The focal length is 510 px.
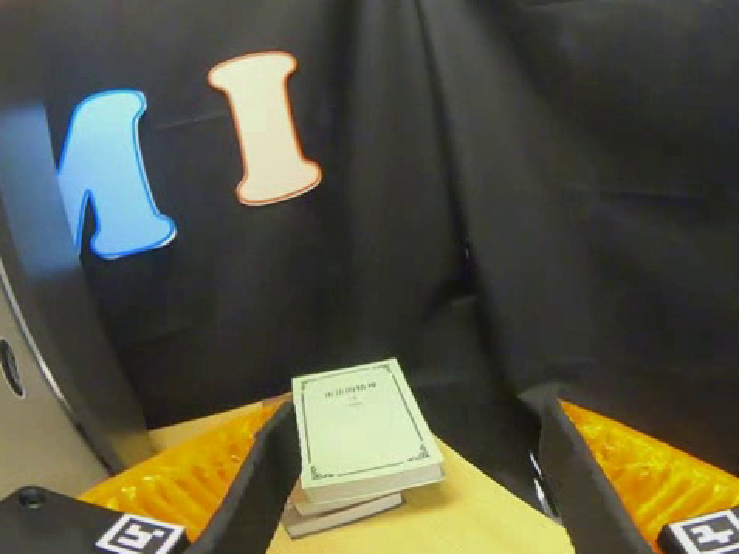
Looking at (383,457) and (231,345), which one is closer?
(383,457)

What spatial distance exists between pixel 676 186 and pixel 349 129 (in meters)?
0.57

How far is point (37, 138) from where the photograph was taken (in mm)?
458

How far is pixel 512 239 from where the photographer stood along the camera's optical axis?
0.86 m

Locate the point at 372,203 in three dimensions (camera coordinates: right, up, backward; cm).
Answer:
(0.5, 14.9, -87.8)

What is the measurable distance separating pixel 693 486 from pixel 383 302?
850mm

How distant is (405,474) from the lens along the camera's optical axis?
0.53 m

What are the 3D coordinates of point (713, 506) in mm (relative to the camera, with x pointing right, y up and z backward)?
(71, -61, -77)

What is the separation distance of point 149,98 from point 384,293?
573mm

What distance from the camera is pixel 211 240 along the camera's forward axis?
2.548ft

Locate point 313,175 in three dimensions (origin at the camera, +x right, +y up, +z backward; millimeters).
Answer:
(-98, 196, -829)

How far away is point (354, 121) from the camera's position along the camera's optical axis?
0.83m

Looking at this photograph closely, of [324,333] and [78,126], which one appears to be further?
[324,333]

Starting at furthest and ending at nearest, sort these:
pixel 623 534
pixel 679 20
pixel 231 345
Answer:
pixel 231 345 > pixel 679 20 > pixel 623 534

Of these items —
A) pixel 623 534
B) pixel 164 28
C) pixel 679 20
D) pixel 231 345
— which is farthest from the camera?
pixel 231 345

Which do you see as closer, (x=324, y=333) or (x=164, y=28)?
(x=164, y=28)

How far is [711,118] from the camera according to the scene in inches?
22.52

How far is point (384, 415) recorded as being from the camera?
0.61m

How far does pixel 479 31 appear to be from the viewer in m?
0.76

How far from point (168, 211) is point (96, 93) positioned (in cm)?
24.4

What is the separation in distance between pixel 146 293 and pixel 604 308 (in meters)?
0.80

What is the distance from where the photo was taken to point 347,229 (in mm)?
890

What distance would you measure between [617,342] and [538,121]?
0.49 metres
